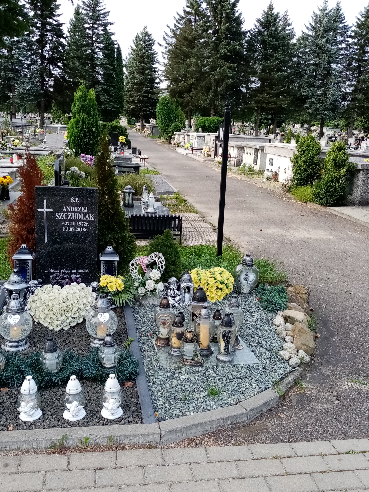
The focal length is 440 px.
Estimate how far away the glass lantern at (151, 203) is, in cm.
626.2
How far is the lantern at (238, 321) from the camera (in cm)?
294.2
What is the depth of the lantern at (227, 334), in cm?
266.4
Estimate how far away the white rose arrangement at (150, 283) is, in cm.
336.7
